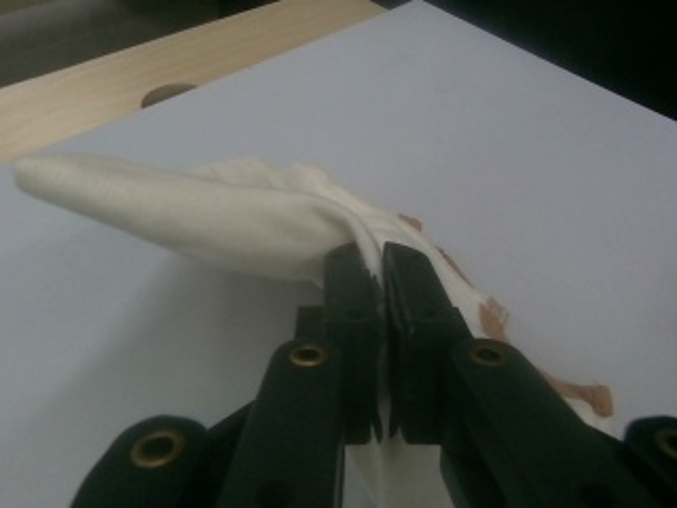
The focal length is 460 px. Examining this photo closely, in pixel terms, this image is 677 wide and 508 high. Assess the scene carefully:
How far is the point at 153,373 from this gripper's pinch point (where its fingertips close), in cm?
10.2

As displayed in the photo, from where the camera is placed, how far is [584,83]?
14.10 inches

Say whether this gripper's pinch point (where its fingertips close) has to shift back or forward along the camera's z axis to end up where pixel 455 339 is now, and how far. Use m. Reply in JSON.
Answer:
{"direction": "back", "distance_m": 0.035}

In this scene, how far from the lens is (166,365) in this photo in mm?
171

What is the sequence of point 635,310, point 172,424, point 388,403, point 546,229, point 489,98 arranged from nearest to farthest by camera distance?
point 172,424 → point 388,403 → point 635,310 → point 546,229 → point 489,98

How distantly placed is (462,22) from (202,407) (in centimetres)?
38.2

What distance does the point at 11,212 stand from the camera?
20.5 cm

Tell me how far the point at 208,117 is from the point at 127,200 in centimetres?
17.1

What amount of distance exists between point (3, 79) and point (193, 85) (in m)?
1.320

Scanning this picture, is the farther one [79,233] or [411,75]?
[411,75]

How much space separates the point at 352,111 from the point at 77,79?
0.193 m

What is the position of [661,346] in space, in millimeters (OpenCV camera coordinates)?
(146, 42, 210)

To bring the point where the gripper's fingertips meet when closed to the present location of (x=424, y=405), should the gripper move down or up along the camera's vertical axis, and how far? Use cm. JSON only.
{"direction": "down", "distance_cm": 2.0}

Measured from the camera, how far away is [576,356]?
20.0 cm

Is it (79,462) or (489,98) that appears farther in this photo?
(489,98)

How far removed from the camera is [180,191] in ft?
0.365

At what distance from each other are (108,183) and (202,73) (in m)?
0.253

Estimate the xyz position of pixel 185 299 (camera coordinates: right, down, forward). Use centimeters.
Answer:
(-6.4, 1.9, 19.0)

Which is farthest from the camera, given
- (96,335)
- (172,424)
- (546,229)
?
(546,229)

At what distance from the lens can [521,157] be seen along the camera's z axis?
286 millimetres

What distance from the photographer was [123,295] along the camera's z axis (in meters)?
0.187

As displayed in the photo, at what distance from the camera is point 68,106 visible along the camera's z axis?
291mm

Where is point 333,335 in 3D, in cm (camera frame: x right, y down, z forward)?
(-0.1, 1.4, 8.0)

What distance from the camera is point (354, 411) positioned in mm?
79

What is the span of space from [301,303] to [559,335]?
115 millimetres

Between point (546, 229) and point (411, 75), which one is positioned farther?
point (411, 75)

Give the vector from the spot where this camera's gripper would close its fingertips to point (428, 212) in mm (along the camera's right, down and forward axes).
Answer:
(39, -28, 130)
